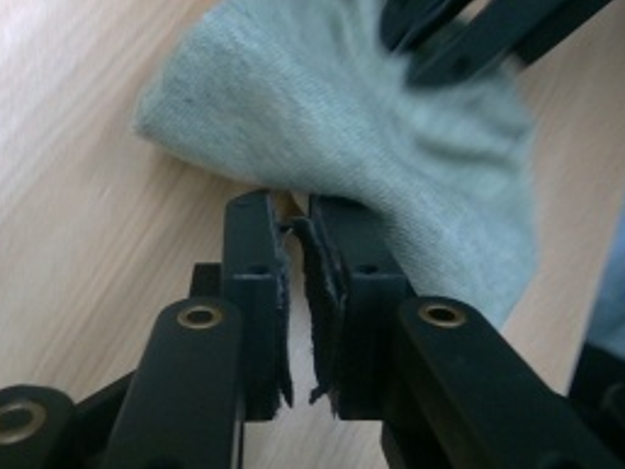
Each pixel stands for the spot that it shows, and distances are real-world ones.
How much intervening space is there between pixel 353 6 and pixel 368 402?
0.072 meters

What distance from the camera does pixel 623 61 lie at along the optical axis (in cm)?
17.4

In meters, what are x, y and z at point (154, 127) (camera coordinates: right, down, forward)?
(-0.028, -0.019, 0.090)

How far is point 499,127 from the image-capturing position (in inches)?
4.32

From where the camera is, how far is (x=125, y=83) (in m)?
0.119

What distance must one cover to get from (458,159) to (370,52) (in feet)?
0.088

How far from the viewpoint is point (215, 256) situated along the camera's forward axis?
0.388ft

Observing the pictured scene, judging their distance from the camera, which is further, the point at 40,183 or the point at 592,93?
the point at 592,93

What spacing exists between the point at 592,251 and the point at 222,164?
0.112m

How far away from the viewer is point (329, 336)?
81mm

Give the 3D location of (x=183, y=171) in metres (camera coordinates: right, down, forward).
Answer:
(-0.030, -0.015, 0.119)

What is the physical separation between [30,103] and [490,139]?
97 millimetres

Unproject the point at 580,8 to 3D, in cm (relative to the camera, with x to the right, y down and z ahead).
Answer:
(5.1, -4.3, 10.7)

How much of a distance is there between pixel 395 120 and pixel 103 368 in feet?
0.252

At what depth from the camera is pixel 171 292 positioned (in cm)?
11.3

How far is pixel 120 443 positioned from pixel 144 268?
0.066 meters

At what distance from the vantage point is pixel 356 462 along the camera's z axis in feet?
0.392

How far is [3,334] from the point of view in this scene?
10.0 cm

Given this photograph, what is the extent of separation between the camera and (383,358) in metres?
0.078

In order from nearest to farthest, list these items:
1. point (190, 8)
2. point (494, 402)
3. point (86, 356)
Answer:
point (494, 402), point (86, 356), point (190, 8)

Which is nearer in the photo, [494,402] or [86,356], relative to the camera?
[494,402]

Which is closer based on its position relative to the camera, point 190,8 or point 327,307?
point 327,307

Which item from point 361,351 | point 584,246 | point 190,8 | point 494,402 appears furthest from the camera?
point 584,246
